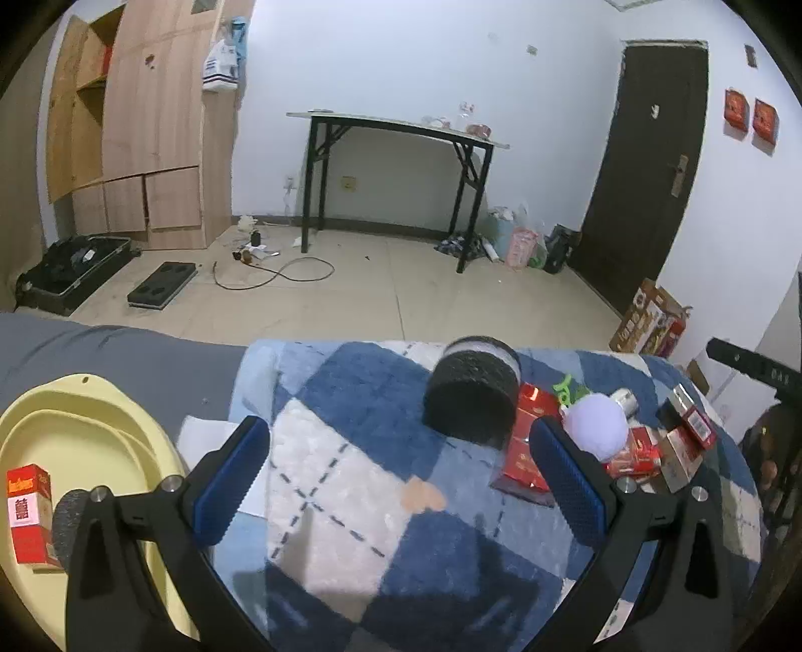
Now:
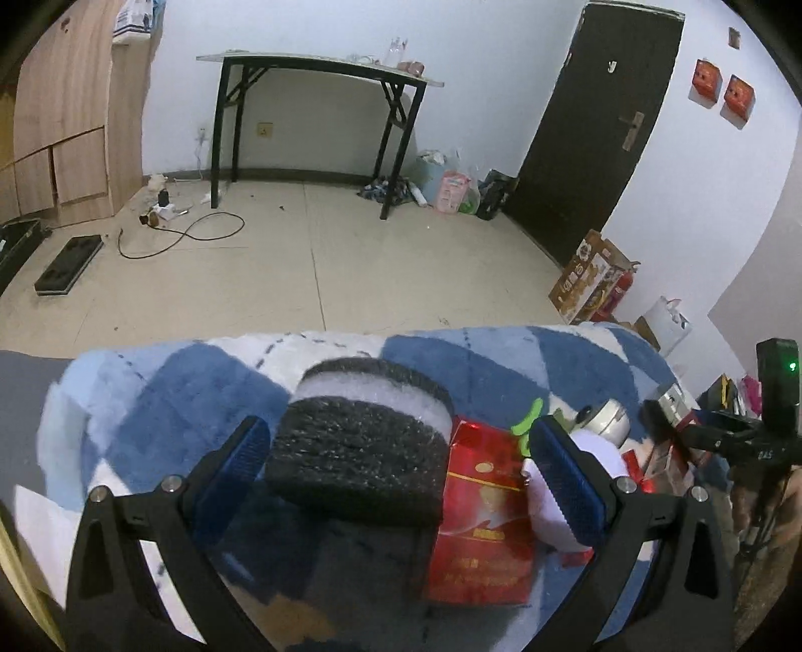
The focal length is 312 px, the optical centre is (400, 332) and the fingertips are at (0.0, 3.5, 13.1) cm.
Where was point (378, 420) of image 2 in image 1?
[488, 359]
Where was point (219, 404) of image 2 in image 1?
[383, 372]
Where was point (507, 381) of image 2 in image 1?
[555, 375]
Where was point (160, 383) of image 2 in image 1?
[338, 358]
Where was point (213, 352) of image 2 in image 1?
[372, 345]
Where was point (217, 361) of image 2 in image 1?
[377, 350]
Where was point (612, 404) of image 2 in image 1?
[624, 389]
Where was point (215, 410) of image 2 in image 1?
[381, 374]
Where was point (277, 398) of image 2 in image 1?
[418, 371]
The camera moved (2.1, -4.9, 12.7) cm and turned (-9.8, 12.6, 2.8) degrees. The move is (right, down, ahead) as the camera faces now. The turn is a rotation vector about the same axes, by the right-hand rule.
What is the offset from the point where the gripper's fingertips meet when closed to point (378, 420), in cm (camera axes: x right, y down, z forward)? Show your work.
Match in image 1: (488, 359)
Lens distortion: small
Corrected for the turn = (488, 359) rotated by (9.8, -12.6, -2.8) degrees = (417, 303)
Disparity in y = 303 − 420 = -117 px
Pixels from centre = 303 − 332 = -29 px
Depth = (focal length × move down − pixels from centre × move ahead) / disparity = (312 × (-4.9) − (-29) × 12.7) / (-117) = (-1528.8 − (-368.3)) / (-117) = -1160.5 / (-117) = 9.9 cm
Right of the camera = (x − centre x) × depth / focal length = (378 − 400) × 9.9 / 312 = -0.7 cm
Down from the camera = (y − centre y) × depth / focal length = (420 − 332) × 9.9 / 312 = 2.8 cm
From the fingertips = (right, down, depth) − fingertips = (-0.7, 2.8, 9.9) − (0.0, 3.5, 13.1) = (-0.7, -0.7, -3.2) cm
Would closing now pinch that exact spot? maybe
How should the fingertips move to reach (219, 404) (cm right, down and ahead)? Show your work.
Match in image 1: (383, 372)
Lens distortion: too large to triangulate
Estimated depth ≈ 14.5 cm
Right of the camera ≈ -9.8 cm
Down from the camera ≈ 3.9 cm
From the fingertips = (right, down, depth) − fingertips = (-9.8, 3.9, 14.5) − (0.0, 3.5, 13.1) = (-9.8, 0.4, 1.4) cm
Would closing now pinch that exact spot? no
